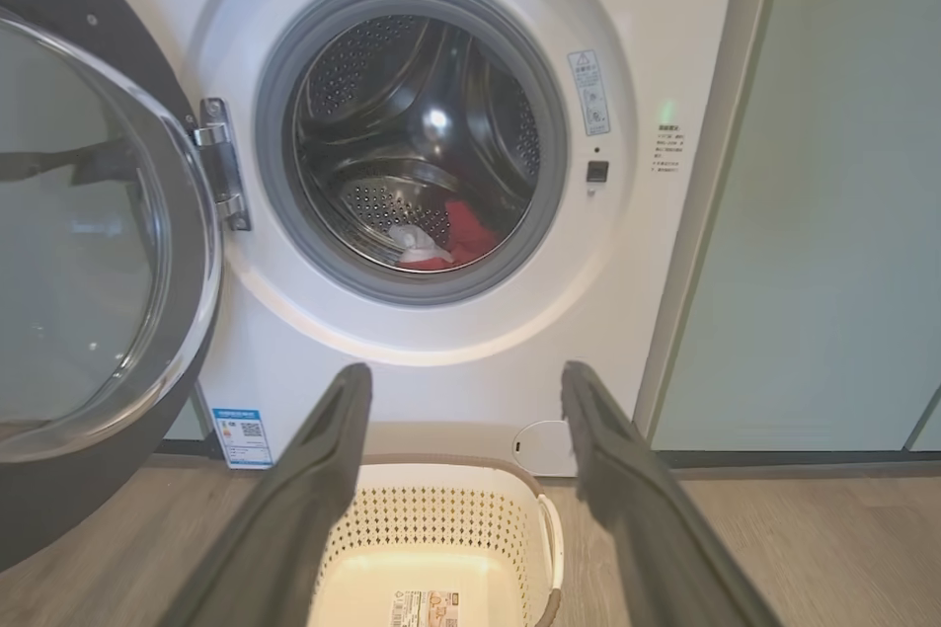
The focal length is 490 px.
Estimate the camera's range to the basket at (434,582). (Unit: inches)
That's 24.1 inches.

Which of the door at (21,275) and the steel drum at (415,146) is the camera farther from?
I'd go with the steel drum.

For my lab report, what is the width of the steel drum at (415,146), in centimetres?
Just about 25.9 centimetres.

